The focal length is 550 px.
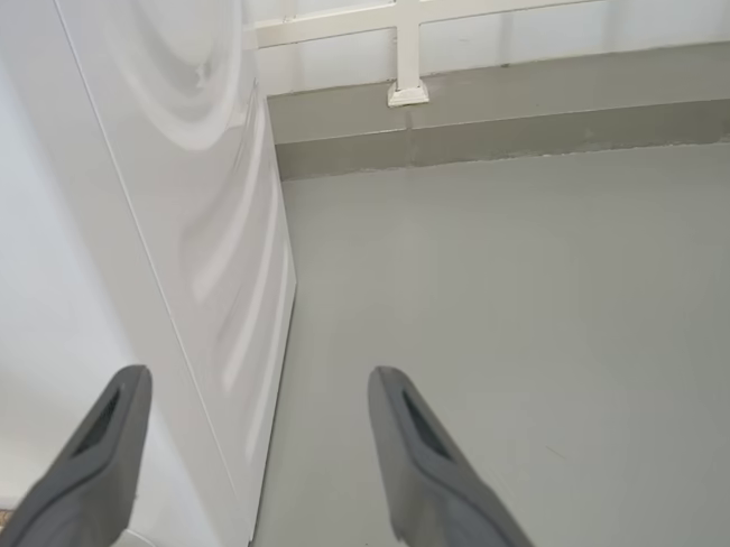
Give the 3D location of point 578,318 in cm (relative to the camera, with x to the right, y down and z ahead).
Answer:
(23.2, 5.3, 67.9)

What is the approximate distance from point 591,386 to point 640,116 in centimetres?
53.0

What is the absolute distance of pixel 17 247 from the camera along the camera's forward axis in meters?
0.213

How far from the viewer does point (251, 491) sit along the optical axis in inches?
18.48

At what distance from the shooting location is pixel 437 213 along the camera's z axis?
0.873m

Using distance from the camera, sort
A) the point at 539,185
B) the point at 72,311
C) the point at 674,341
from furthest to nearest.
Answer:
the point at 539,185 > the point at 674,341 > the point at 72,311

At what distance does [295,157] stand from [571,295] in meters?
0.510

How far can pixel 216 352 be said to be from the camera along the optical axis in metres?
0.387

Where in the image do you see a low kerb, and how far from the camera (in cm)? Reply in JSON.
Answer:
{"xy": [590, 109], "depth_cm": 94.9}

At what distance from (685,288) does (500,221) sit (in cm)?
23.6

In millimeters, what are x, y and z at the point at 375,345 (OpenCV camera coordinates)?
(10, 87, 663)

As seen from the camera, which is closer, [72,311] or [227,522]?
[72,311]

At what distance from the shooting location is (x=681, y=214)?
2.677 ft

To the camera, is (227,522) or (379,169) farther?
(379,169)

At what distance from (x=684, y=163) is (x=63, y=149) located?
3.034 feet

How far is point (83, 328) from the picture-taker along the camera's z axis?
0.800 ft

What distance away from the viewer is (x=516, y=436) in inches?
21.93

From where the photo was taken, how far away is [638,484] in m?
0.513
